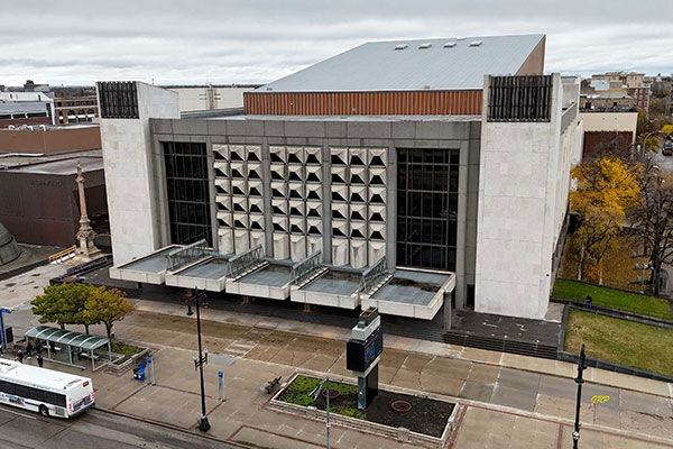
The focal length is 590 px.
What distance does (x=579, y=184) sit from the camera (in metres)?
60.2

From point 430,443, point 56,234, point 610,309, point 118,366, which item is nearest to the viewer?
point 430,443

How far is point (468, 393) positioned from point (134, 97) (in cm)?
3526

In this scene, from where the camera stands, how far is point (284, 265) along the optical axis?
4628cm

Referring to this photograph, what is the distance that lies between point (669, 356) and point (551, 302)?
909 centimetres

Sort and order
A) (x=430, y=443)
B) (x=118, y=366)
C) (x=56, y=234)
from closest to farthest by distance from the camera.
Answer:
(x=430, y=443) < (x=118, y=366) < (x=56, y=234)

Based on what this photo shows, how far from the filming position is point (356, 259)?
4497 cm

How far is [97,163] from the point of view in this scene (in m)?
71.9

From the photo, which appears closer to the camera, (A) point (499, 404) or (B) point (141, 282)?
(A) point (499, 404)

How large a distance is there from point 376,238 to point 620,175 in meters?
26.7

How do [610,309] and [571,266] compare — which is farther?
[571,266]

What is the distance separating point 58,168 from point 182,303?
30.8 meters

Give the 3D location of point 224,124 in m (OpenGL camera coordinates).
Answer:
(-8.86, 7.97, -47.19)

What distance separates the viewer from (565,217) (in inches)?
2675

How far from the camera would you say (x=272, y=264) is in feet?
153

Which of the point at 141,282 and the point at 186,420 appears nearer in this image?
the point at 186,420

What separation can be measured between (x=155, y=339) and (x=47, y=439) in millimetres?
12127

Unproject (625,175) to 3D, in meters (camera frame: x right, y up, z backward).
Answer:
(27.04, 4.57, -55.66)

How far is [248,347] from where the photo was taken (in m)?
38.9

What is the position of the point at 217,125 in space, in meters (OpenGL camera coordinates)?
(-9.54, 7.93, -47.47)

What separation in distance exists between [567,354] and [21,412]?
102 ft

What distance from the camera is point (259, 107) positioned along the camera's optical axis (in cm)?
5750

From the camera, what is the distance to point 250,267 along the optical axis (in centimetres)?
4597
